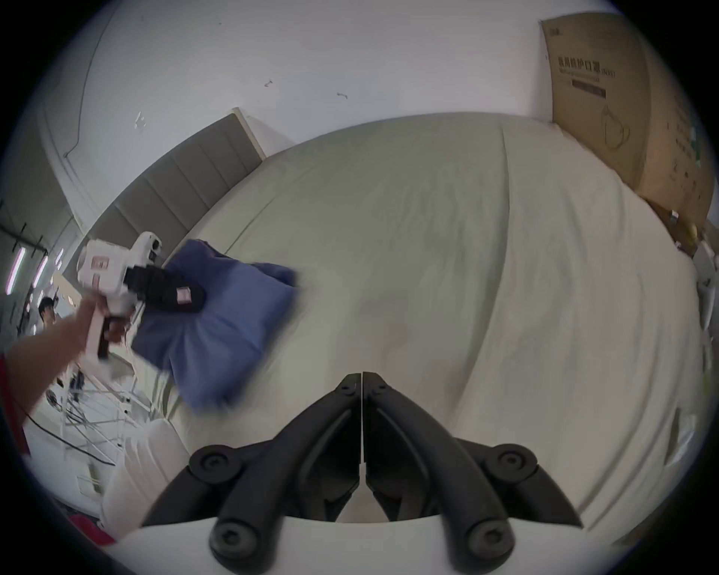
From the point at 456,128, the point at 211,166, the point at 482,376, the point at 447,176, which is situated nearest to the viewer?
the point at 482,376

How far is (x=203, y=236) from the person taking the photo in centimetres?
53.7

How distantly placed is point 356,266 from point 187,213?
0.90 m

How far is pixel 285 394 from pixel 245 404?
2.15 inches

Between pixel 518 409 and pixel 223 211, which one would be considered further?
pixel 223 211

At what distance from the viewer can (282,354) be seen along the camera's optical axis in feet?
0.68

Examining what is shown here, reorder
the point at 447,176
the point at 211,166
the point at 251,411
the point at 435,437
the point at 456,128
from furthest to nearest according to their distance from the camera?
the point at 211,166 → the point at 456,128 → the point at 447,176 → the point at 251,411 → the point at 435,437

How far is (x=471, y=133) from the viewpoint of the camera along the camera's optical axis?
41.9 cm

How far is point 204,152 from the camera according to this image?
0.68 meters

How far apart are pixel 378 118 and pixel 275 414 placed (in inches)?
42.07

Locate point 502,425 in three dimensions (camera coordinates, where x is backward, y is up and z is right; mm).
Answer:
(-111, -101, 105)

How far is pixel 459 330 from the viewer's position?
166mm

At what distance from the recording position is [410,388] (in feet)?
0.50

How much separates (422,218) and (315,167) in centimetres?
41.8

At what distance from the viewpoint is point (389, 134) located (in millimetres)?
542

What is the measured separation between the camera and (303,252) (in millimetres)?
291

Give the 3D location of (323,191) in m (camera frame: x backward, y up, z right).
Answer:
(-0.399, 0.196, -0.073)

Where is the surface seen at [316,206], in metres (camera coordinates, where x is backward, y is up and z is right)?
(-0.365, 0.148, -0.079)

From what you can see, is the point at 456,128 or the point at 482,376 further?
the point at 456,128

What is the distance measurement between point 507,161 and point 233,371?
21.30 inches

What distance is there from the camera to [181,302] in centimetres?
20.8

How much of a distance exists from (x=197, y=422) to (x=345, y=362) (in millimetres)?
217
